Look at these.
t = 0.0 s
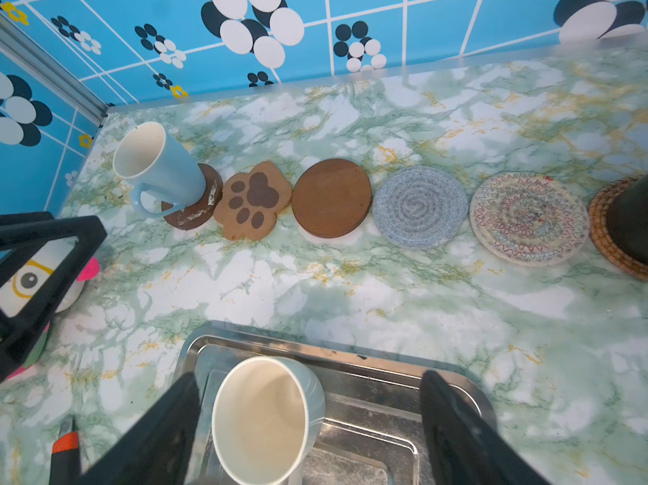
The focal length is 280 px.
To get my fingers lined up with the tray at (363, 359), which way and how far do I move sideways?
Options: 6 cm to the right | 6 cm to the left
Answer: 6 cm to the right
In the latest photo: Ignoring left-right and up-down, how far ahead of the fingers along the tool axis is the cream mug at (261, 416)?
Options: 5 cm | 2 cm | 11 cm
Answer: 11 cm
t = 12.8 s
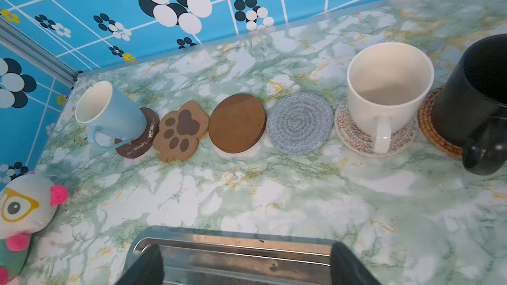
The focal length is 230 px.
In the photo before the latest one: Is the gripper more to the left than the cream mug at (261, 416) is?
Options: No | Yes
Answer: No
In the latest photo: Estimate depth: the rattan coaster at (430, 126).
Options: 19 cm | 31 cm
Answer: 31 cm
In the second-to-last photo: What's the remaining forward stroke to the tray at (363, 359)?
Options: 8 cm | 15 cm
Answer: 15 cm
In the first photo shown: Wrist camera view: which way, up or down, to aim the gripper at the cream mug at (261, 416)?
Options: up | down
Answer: down
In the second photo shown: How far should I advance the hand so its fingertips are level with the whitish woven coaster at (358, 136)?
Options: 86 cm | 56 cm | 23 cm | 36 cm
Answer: 23 cm
